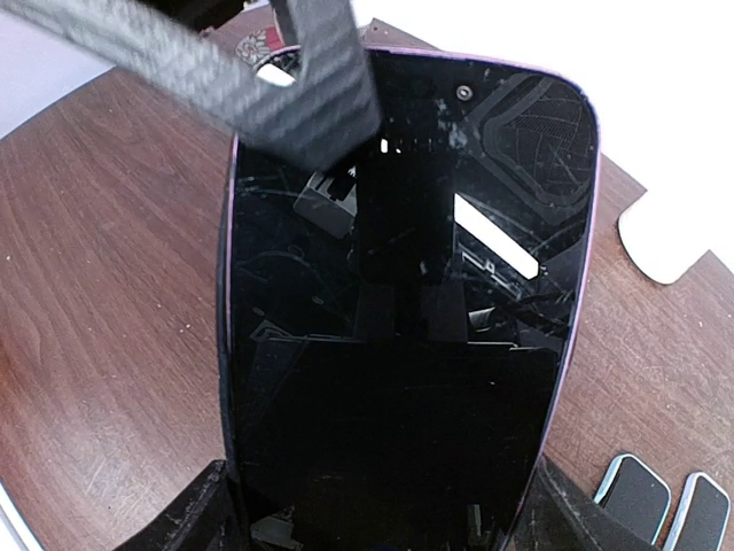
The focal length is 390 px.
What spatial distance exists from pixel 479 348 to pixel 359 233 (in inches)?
1.22

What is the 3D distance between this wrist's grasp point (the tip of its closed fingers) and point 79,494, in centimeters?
22.7

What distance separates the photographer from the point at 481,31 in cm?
48.4

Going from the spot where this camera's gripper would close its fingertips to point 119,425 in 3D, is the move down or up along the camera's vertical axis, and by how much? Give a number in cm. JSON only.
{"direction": "down", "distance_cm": 4.5}

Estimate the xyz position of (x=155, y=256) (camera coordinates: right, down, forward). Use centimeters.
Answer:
(-16.9, -1.3, 27.1)

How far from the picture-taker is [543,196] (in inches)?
2.62

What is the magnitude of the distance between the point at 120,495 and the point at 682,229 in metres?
0.51

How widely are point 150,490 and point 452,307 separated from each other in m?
0.23

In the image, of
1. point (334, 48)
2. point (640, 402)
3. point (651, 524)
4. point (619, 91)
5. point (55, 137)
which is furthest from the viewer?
point (619, 91)

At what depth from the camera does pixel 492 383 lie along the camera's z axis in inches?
2.83

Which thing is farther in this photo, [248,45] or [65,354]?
[248,45]

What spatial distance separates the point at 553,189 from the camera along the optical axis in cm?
6.6

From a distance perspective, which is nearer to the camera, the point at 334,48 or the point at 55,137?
the point at 334,48

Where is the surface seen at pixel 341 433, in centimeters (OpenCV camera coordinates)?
(-0.6, 3.2, 7.3)

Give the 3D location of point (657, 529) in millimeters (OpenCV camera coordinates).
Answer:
(229, 206, 206)

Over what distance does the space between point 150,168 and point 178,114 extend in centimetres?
8.2

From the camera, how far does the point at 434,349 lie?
71 millimetres

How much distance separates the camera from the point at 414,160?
0.217 ft

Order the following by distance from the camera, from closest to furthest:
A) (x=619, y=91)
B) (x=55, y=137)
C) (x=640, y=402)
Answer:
1. (x=640, y=402)
2. (x=55, y=137)
3. (x=619, y=91)

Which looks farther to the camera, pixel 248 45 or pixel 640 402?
pixel 248 45

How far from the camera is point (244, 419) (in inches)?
2.89

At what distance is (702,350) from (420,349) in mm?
442

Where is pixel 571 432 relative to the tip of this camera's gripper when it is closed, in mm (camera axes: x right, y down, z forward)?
(151, 68, 163)

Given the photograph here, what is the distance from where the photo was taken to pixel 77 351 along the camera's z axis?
0.725ft

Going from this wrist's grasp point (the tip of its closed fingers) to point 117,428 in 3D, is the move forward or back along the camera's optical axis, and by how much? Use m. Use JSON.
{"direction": "forward", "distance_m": 0.111}

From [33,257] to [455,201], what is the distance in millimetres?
355

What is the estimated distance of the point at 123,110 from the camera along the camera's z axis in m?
0.35
